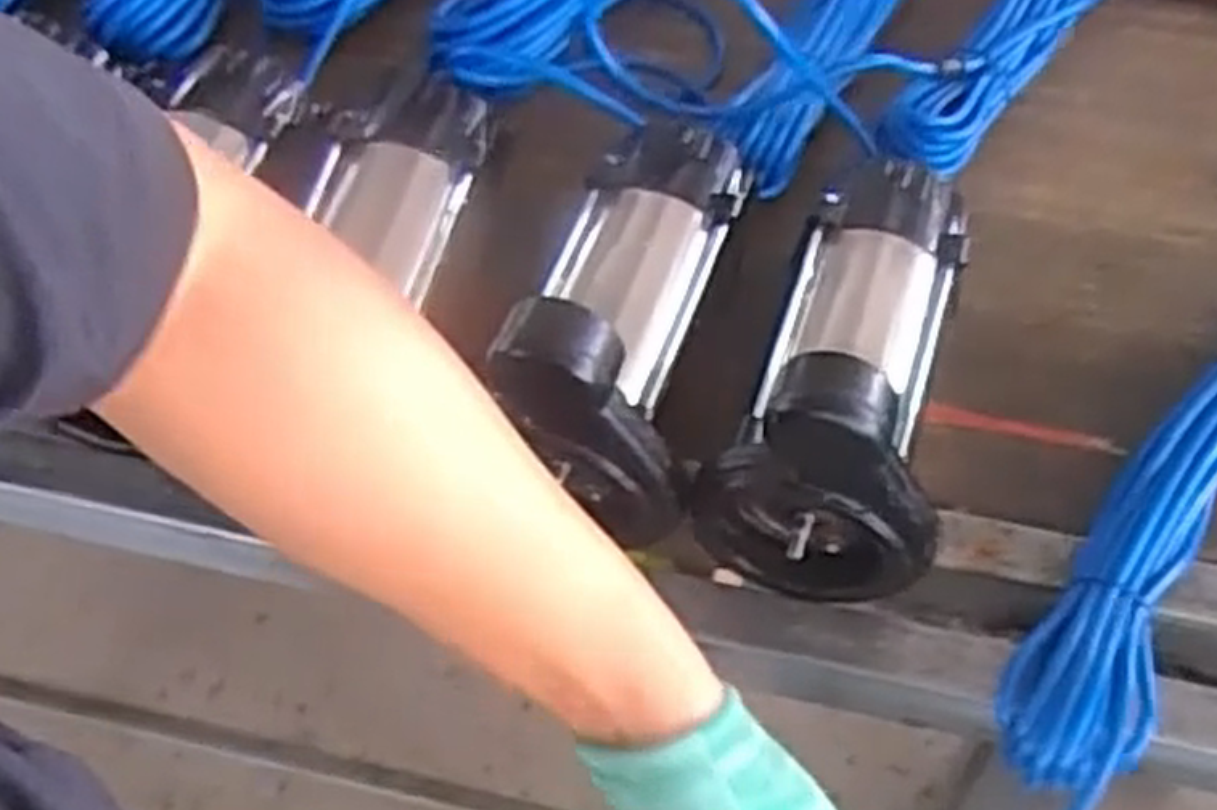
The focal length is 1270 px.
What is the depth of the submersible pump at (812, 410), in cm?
65.6
